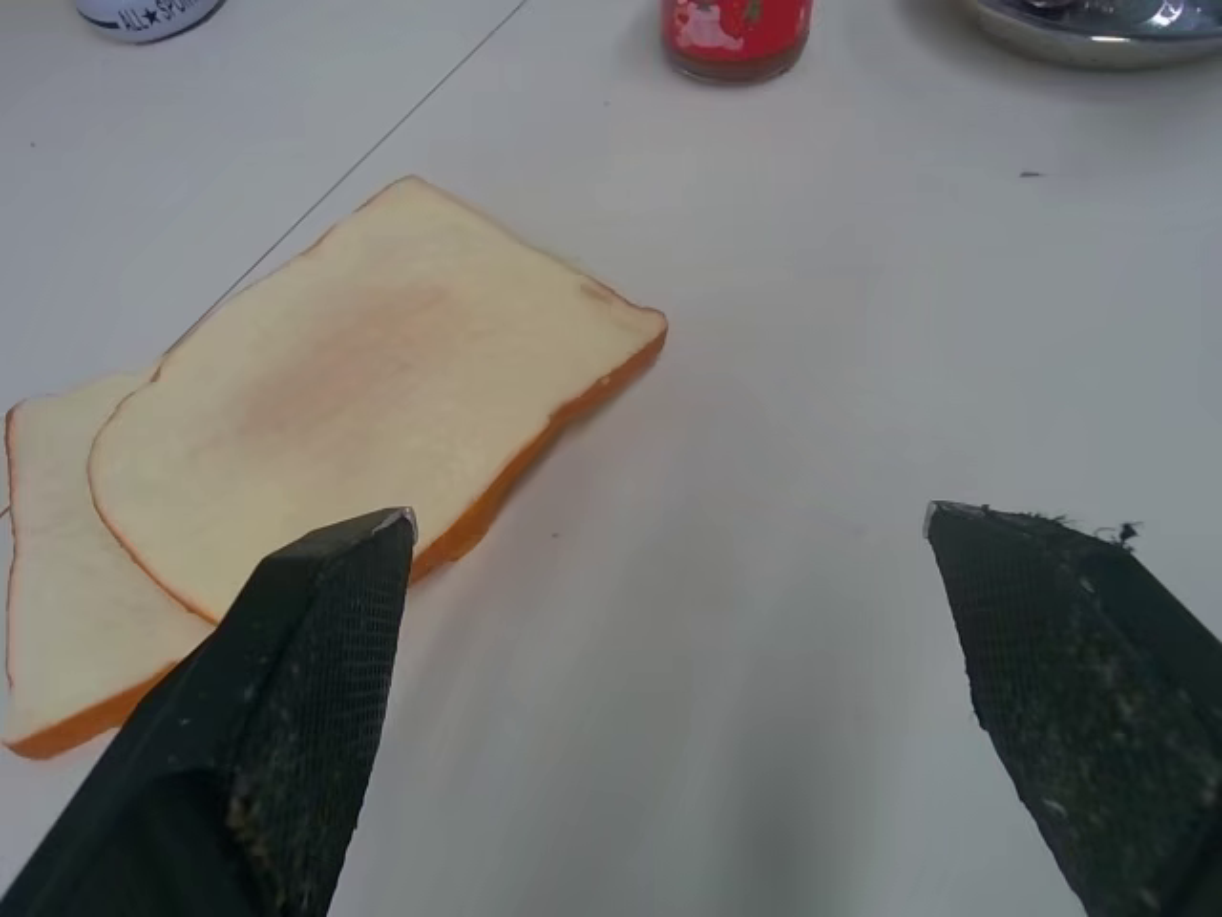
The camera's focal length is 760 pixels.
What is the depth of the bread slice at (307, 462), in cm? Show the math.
Physical span ≈ 14.6 cm
Edge pixels: (178, 596), (519, 244)
Span in pixels = √((519 − 178)² + (596 − 244)²) = 490 px
Depth = focal length × physical span / span in pixels = 760 × 14.6 / 490 = 22.6 cm
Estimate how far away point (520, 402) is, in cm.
21.6
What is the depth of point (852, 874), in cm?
15.7
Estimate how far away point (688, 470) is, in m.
0.212
